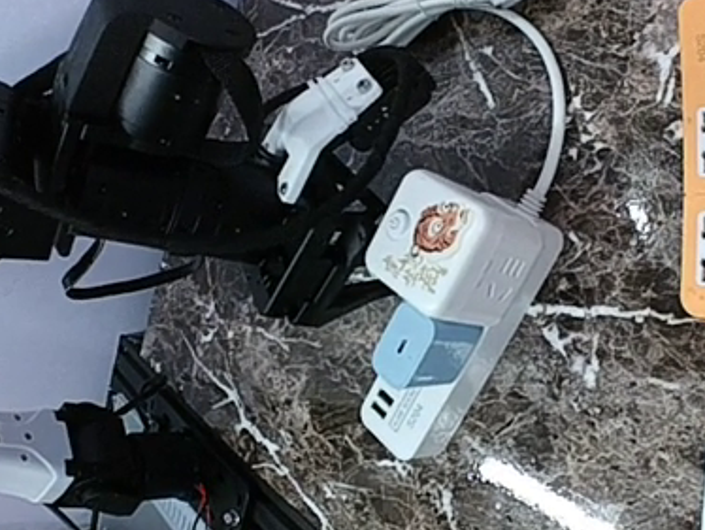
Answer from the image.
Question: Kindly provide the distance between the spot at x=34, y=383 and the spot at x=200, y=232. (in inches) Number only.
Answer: 19.1

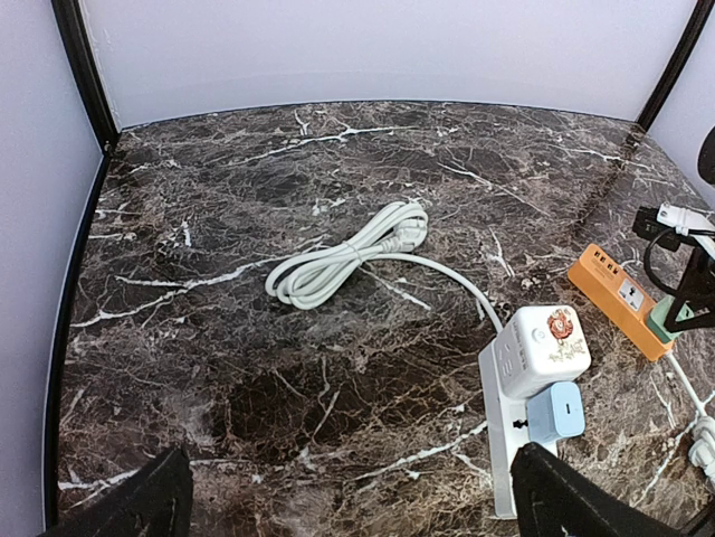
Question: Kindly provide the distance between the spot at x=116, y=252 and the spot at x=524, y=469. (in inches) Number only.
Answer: 16.9

